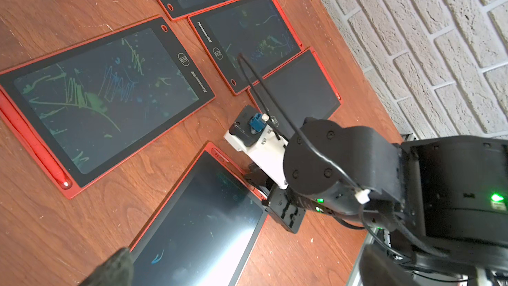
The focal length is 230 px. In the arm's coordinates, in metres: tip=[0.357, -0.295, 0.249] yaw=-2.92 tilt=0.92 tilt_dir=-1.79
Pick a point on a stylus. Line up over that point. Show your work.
Stylus: at (26, 138)
Spot straight below the gripper: (158, 223)
Offset right in the image ≈ -0.142 m
Offset up in the image ≈ 0.081 m
Image right, in the arm's axes = (cos(yaw), sin(yaw)) = (cos(-2.92), sin(-2.92)) = (-0.976, -0.220)
Image up, in the arm's axes = (-sin(yaw), cos(yaw)) = (0.220, -0.976)
Move = offset right × image right + offset up × image up = -0.142 × (-0.976, -0.220) + 0.081 × (0.220, -0.976) = (0.156, -0.048) m
New position = tip + move = (0.357, -0.295) + (0.156, -0.048) = (0.513, -0.343) m
Length of the move = √(0.156² + (-0.048)²) = 0.163 m
Lined up before moving (within 0.02 m)? 0.163 ≥ 0.02, so no
